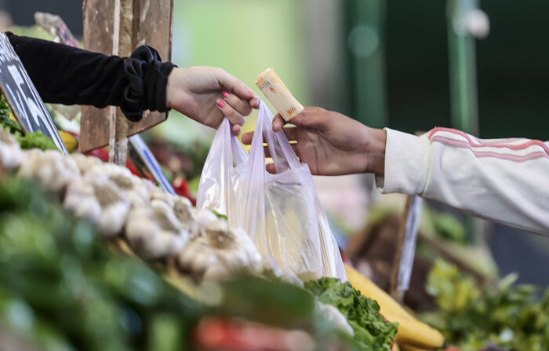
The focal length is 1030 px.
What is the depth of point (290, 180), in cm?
113.8
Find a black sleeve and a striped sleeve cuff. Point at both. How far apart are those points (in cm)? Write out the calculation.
Black sleeve: at (96, 75), depth: about 125.2 cm
Striped sleeve cuff: at (405, 163), depth: about 128.4 cm
Gap in the image plane: about 39.5 cm
Depth gap = 128.4 - 125.2 = 3.2 cm
Straight-line distance = sqrt(gap in the image plane^2 + depth gap^2) = sqrt(39.5^2 + 3.2^2) = 39.6 cm
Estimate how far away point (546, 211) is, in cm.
130.2
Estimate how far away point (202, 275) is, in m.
0.838
